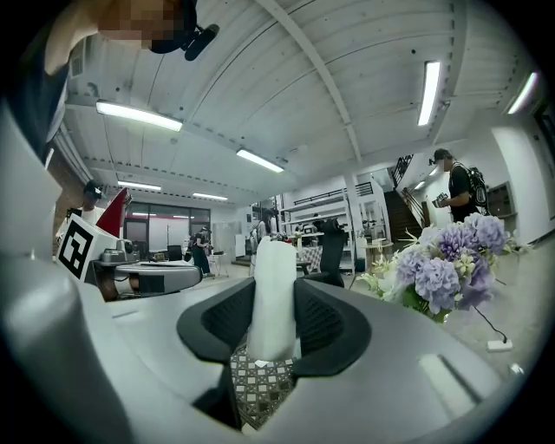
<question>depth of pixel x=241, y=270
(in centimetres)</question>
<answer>Close to 413.2 cm.</answer>
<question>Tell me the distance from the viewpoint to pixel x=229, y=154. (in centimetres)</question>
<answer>I'd say 267.0 cm.</answer>
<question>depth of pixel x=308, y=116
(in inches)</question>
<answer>73.0 in or so.</answer>
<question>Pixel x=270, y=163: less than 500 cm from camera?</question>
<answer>Yes.</answer>
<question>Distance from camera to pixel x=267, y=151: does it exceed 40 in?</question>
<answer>Yes.</answer>
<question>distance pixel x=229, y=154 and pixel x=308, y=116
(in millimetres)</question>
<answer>It's about 1810 mm.</answer>
